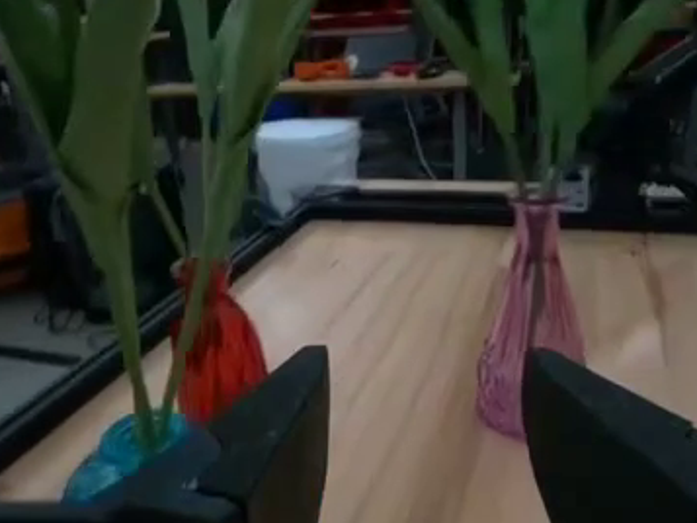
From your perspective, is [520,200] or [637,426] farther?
[520,200]

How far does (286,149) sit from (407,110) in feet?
2.752

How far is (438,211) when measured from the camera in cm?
74.4

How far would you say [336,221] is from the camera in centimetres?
78.9

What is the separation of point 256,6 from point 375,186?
69.0 cm

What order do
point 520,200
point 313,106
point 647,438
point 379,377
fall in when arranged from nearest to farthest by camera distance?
point 647,438 < point 520,200 < point 379,377 < point 313,106

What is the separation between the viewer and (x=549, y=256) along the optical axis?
35.5 cm

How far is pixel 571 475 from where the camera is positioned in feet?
0.279

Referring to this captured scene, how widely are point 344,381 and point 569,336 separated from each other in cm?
16.4

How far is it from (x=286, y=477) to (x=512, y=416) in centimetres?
33.1

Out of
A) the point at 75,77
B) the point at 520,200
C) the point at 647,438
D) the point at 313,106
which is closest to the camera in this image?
the point at 647,438

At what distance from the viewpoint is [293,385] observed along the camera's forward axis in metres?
0.088

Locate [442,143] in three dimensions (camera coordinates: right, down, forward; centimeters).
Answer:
(46.9, -58.5, 312.9)

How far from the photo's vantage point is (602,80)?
30.2 cm

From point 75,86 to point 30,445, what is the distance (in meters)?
0.326

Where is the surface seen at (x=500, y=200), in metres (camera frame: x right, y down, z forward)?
(0.184, -0.074, 0.756)

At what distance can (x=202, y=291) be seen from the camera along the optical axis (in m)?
0.236

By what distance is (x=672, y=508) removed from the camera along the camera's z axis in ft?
0.201

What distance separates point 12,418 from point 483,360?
0.309m

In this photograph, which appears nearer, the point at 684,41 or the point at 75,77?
the point at 75,77

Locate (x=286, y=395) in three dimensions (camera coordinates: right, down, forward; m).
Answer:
(-0.008, 0.018, 0.085)

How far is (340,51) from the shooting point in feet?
10.263

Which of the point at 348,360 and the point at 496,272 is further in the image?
the point at 496,272
